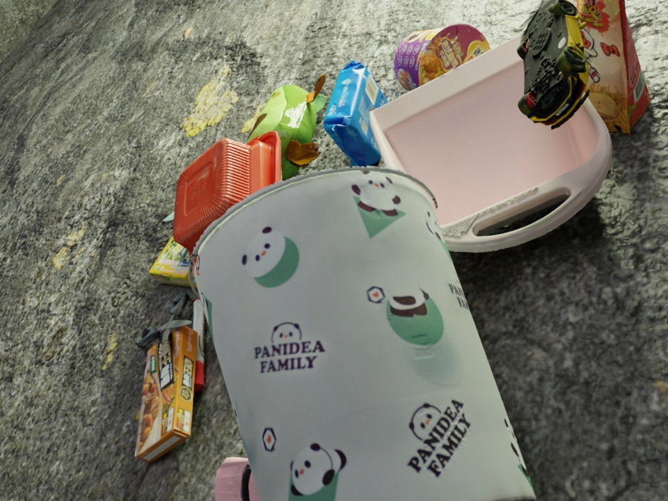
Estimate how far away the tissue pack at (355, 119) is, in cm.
88.9
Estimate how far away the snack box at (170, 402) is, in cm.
76.6
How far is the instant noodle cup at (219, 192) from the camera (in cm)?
84.7
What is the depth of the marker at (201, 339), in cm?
81.7
